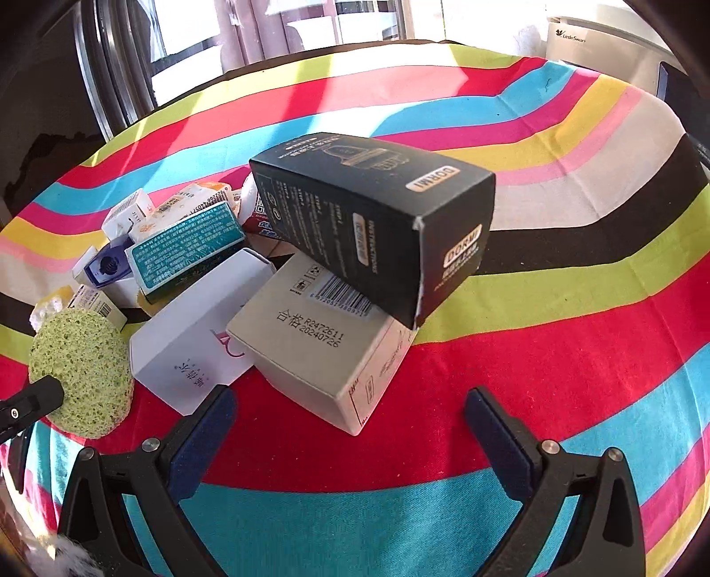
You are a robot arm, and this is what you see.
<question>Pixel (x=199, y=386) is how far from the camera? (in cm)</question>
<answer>Approximately 11.3 cm.</answer>
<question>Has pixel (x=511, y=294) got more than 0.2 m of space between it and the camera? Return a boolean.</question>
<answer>False</answer>
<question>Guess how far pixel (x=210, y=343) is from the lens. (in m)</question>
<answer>Approximately 0.110 m.</answer>
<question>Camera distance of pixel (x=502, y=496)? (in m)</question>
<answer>Approximately 0.079 m.</answer>
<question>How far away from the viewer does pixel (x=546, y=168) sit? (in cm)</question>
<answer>Approximately 20.0 cm.</answer>
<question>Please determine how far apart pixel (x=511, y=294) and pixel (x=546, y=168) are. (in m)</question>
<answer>Approximately 0.180 m.</answer>
